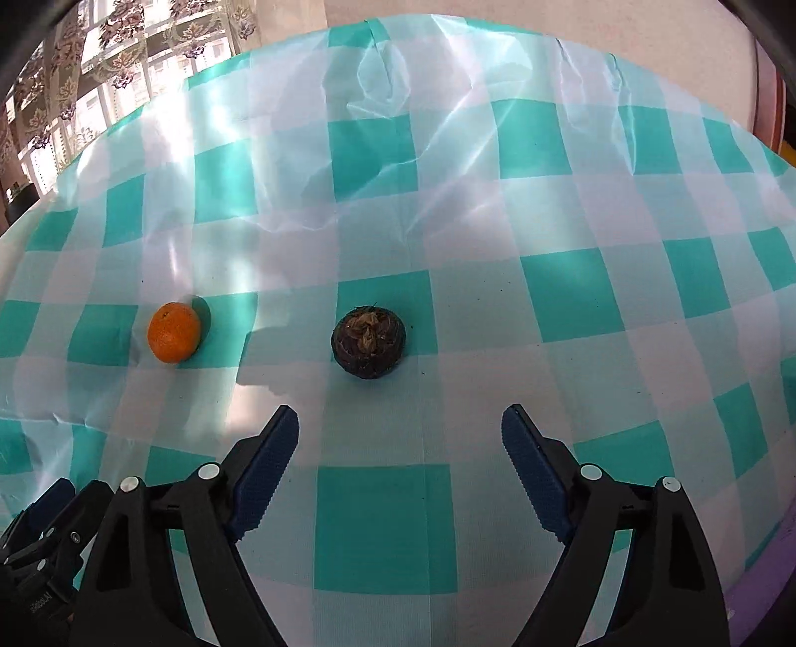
To reach the dark brown fruit at 368,338, does the orange fruit at 175,329 need to go left or right, judging by the image?
A. left
B. right
Answer: B. right
Suppose the fingers open to 20 mm. Is the dark brown fruit at 368,338 narrow enough to slip between them?
A. Yes
B. No
Answer: B. No
